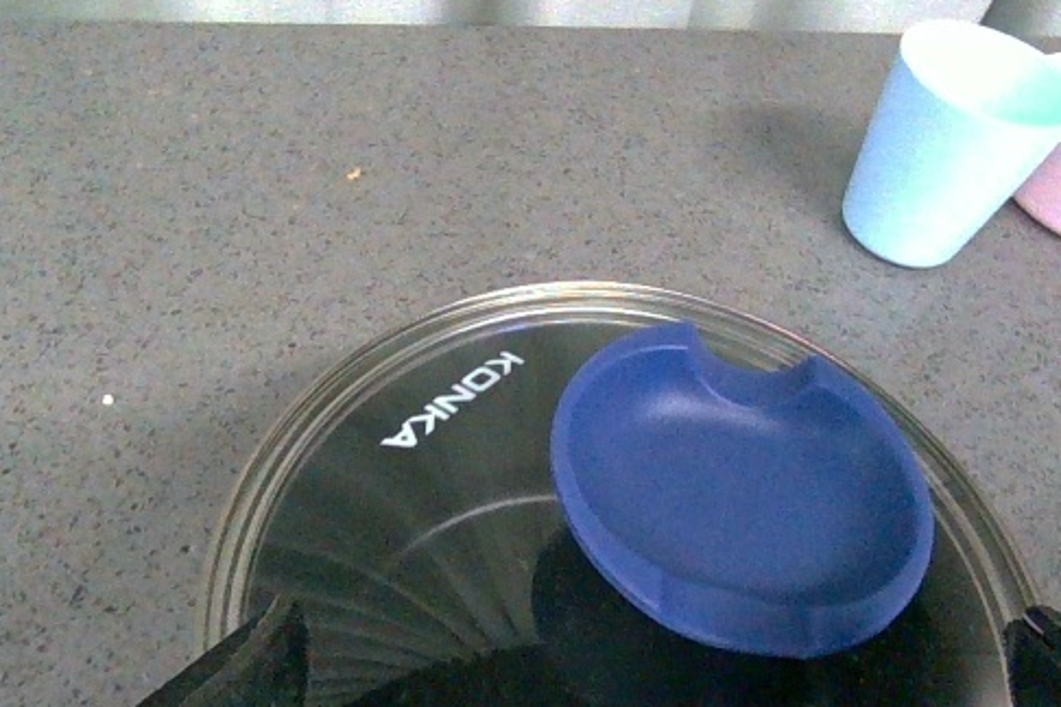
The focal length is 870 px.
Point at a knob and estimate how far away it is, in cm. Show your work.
Location: (741, 485)
Opposite edges: (550, 449), (932, 541)
Apparent size = sqrt((932 - 550)^2 + (541 - 449)^2) = 393 px
Real size ≈ 5.8 cm
Distance from the camera = focal length * real size / apparent size = 870 * 5.8 / 393 = 12.8 cm
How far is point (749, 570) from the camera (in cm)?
12.8
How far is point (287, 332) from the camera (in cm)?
30.2
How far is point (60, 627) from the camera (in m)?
0.227
